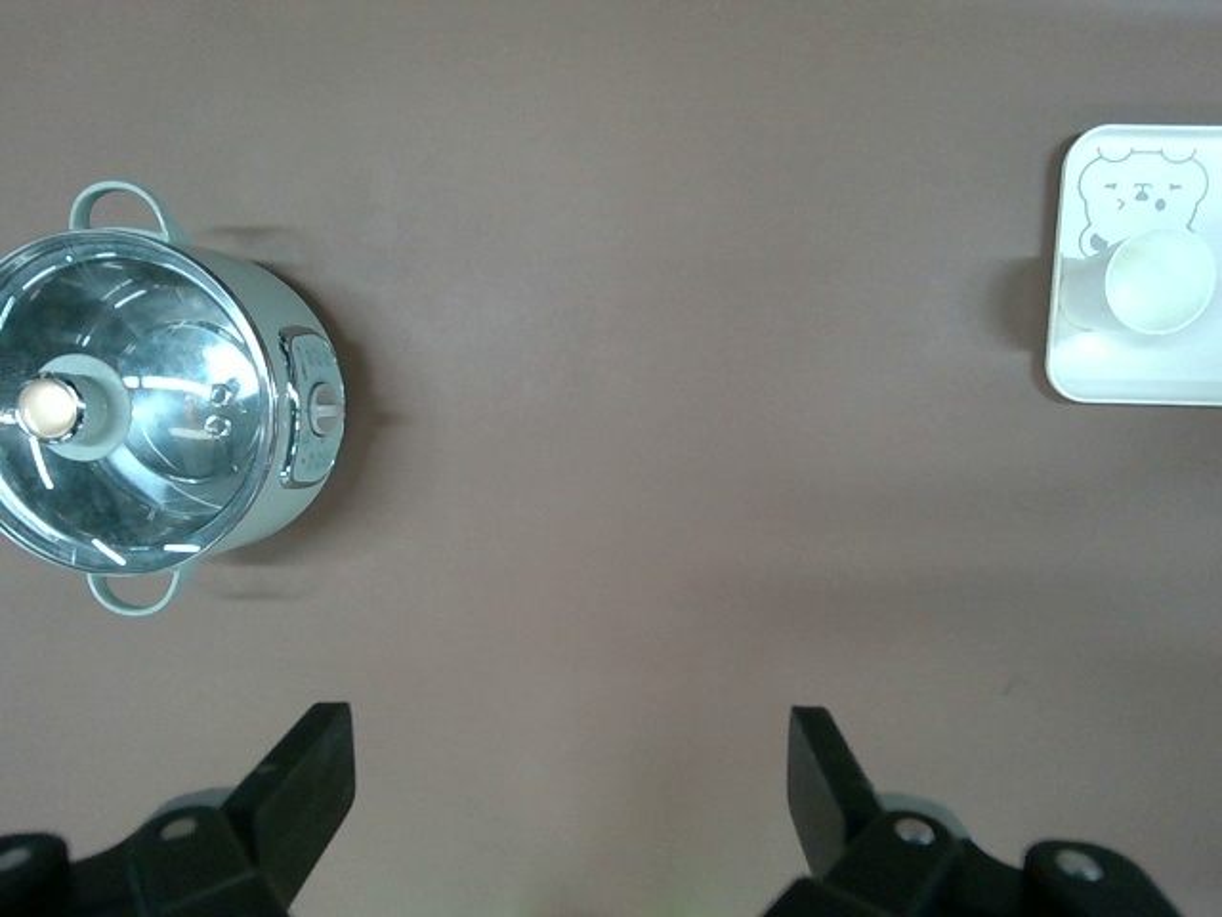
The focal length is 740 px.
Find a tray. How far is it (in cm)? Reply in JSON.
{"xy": [1135, 176], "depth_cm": 59.4}
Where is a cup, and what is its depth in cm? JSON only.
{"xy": [1148, 285], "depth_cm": 53.0}
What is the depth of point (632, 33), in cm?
60.3
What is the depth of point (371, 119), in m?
0.618
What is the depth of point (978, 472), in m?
0.629
